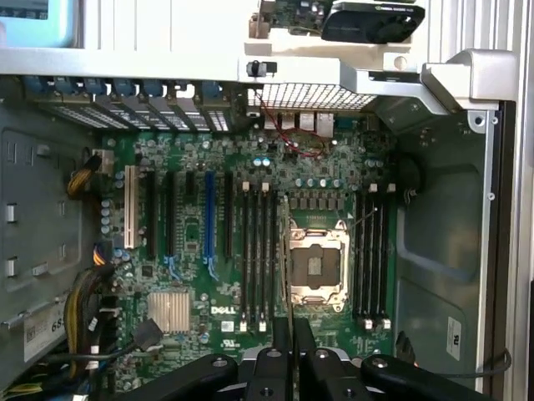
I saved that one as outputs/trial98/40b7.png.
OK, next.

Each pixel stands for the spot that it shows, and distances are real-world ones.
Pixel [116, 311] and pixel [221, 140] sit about 8.5 in from each other.
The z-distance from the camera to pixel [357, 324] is 14.1 in.
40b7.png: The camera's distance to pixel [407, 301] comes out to 13.5 in.
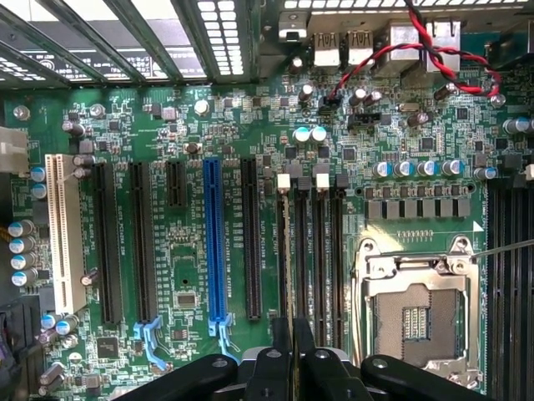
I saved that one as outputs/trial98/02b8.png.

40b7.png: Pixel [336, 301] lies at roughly 14.3 in from the camera.
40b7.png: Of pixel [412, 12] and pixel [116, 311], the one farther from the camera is pixel [116, 311].
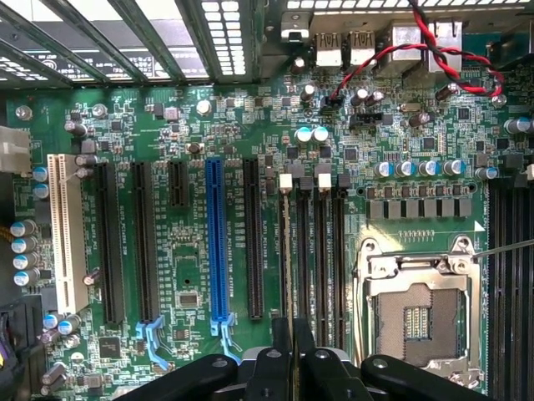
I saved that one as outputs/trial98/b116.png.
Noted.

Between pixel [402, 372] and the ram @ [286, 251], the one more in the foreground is pixel [402, 372].
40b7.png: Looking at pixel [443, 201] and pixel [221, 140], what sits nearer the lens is pixel [443, 201].
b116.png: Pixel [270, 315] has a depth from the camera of 7.6 in.
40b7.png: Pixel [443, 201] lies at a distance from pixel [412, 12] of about 7.0 in.
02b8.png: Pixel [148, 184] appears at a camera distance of 7.4 in.
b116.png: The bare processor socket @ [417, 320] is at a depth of 7.6 in.
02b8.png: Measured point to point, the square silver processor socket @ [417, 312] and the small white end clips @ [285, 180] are 4.4 in apart.
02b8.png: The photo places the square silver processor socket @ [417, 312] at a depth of 7.6 in.
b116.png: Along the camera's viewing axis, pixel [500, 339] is 7.7 in out.
